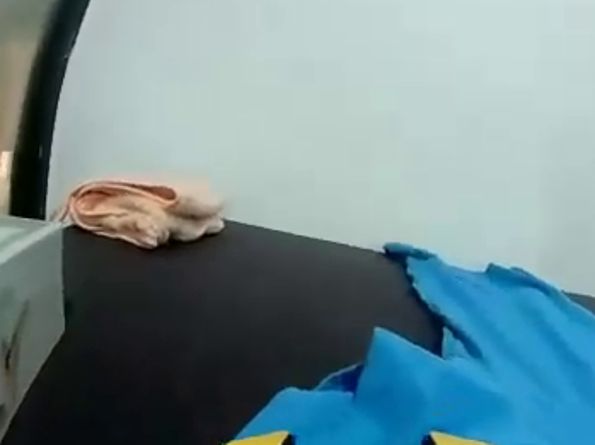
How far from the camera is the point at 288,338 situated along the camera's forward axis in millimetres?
236

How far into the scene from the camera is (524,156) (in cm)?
58.9

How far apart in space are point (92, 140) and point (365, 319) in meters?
0.55

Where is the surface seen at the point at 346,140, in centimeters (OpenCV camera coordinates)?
(7.8, -13.5, 58.0)

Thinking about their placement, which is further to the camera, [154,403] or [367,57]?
[367,57]

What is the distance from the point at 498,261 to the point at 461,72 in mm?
373

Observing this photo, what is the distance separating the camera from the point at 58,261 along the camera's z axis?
0.17 meters

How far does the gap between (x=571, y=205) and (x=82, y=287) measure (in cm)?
83.9

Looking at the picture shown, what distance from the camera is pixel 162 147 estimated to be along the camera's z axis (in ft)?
1.86

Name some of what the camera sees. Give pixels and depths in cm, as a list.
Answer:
- black bench [176,326]: 22.0 cm

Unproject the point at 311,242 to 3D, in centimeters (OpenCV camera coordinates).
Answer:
(2.1, 3.2, 56.1)

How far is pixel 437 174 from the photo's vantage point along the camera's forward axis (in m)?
0.59

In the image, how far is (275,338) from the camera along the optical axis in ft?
0.77

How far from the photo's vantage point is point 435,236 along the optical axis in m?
0.61

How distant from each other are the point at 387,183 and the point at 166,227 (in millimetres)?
376

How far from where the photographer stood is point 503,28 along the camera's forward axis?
541 mm

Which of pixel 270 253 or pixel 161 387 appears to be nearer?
pixel 161 387

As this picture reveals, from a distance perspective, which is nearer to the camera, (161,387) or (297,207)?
(161,387)
